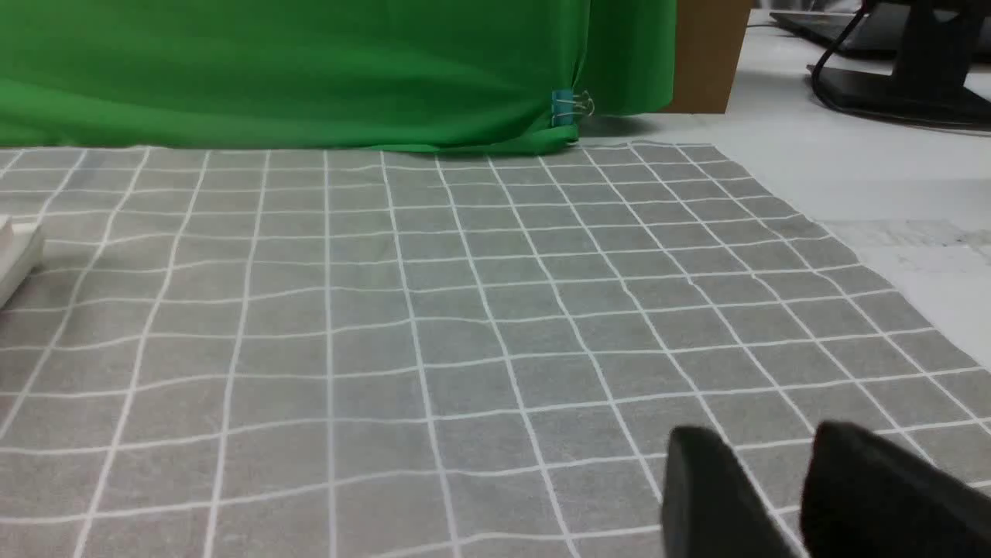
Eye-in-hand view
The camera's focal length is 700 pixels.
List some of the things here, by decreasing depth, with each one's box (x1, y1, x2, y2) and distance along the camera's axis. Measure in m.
black monitor stand: [819, 0, 991, 126], 0.764 m
brown cardboard box: [662, 0, 753, 113], 0.713 m
green cloth: [0, 0, 675, 153], 0.585 m
white plastic object: [0, 215, 43, 307], 0.381 m
gray checkered tablecloth: [0, 142, 991, 558], 0.345 m

